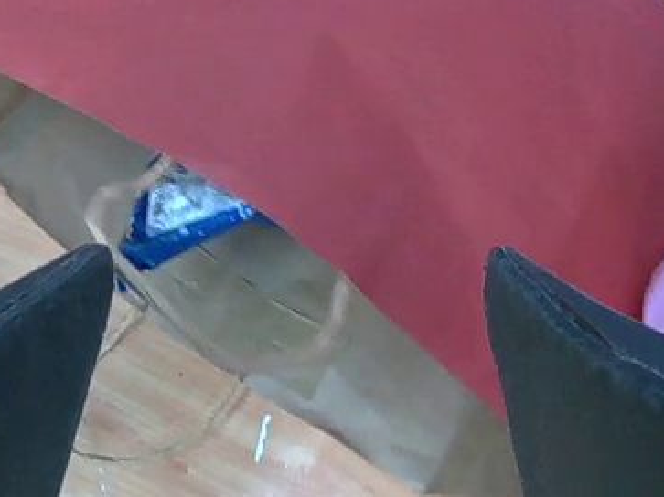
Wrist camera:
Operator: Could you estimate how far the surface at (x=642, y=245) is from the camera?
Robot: 29 centimeters
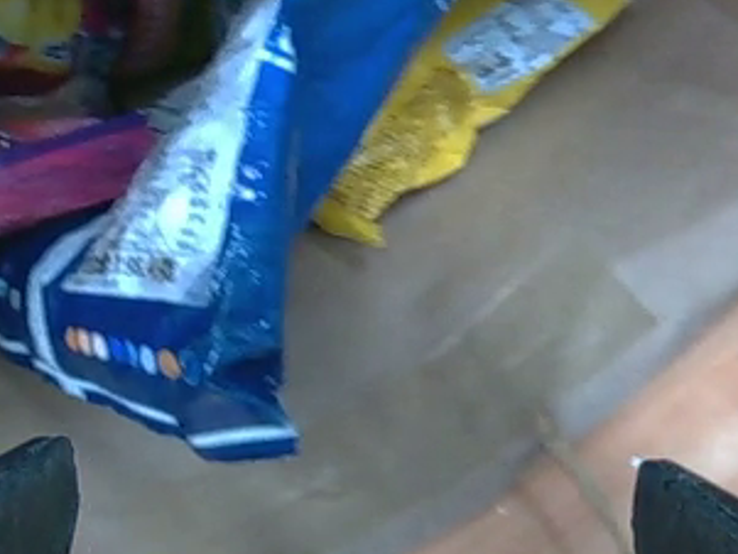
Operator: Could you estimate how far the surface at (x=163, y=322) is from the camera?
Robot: 17 centimeters
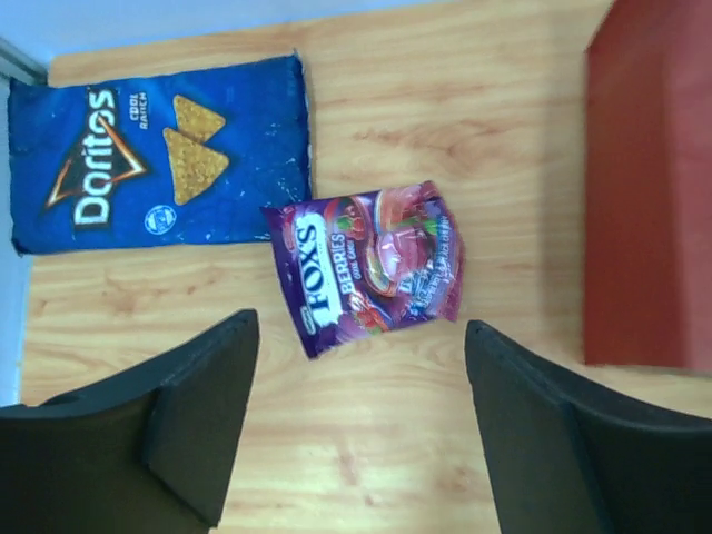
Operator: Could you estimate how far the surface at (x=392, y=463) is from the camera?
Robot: 35 centimeters
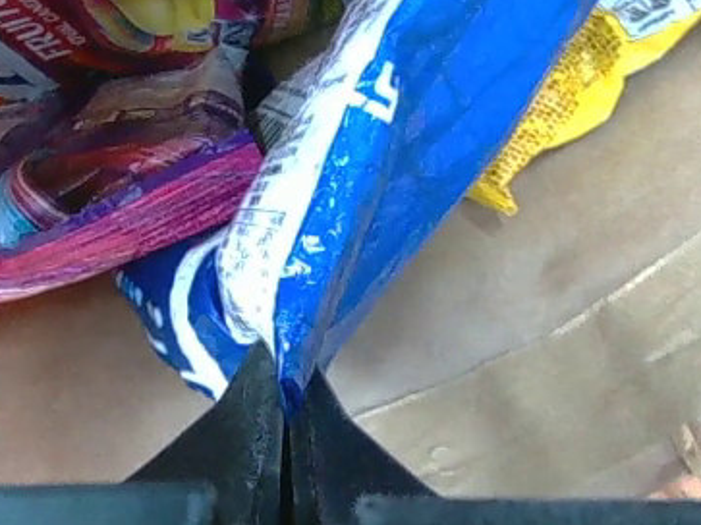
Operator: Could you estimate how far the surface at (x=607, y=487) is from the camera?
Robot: 20 centimeters
